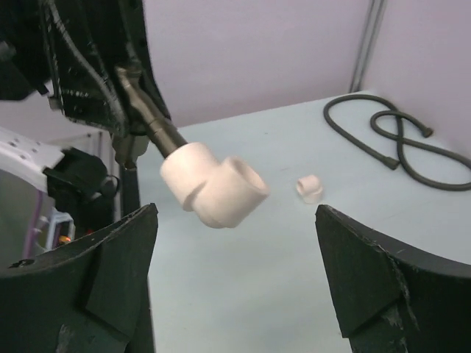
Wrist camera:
[request] If the camera's far clipping plane were pulled steadily inward, which of the white elbow fitting at x=223, y=191 or the small white fitting at x=310, y=187 would get clipped first?
[reply] the small white fitting
[request] Which would a tape measure from the camera show a smaller reading for, the white elbow fitting at x=223, y=191 or the small white fitting at x=310, y=187?
[reply] the white elbow fitting
[request] When swapping the white elbow fitting at x=223, y=191 and the small white fitting at x=310, y=187, which object travels toward the right of the frame: the white elbow fitting at x=223, y=191 or the small white fitting at x=310, y=187?
[reply] the white elbow fitting
